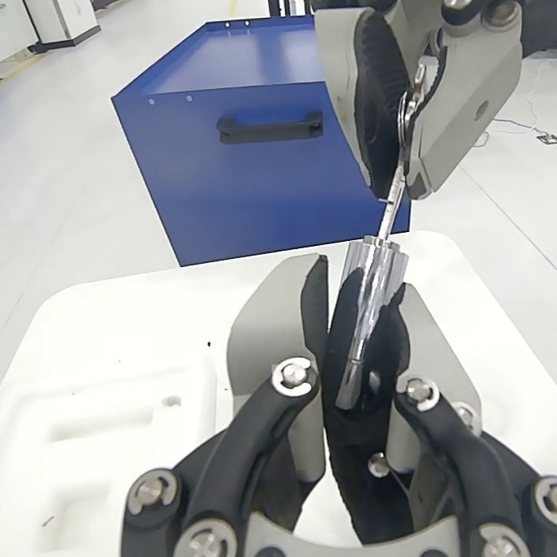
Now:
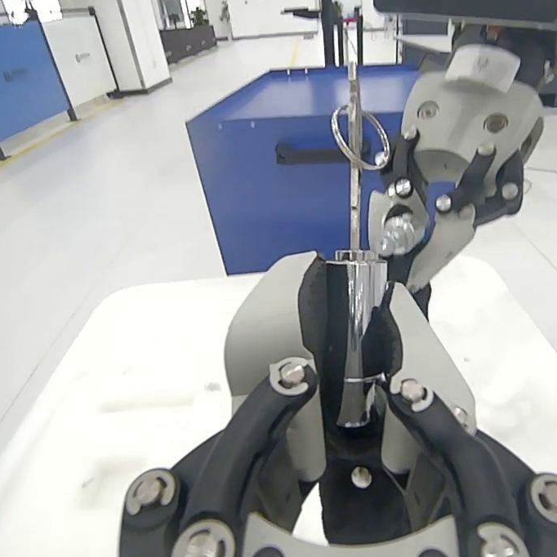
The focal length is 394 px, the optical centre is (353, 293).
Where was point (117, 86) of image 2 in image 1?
[39, 39]
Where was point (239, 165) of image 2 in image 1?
[179, 143]
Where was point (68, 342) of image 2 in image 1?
[16, 332]
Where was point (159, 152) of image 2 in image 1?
[93, 112]
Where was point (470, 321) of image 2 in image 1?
[435, 303]
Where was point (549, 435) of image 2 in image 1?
[515, 420]
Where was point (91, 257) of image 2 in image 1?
[30, 236]
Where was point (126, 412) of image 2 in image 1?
[82, 436]
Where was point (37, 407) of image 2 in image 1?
out of view
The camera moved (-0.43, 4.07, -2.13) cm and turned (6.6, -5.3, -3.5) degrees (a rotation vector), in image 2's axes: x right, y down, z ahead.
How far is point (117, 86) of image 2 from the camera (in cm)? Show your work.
Same point in image 1: (39, 39)
Lens distortion: too large to triangulate
Depth ≈ 529.7 cm
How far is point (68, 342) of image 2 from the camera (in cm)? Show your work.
Same point in image 1: (16, 332)
Lens distortion: too large to triangulate
Depth ≈ 141.1 cm
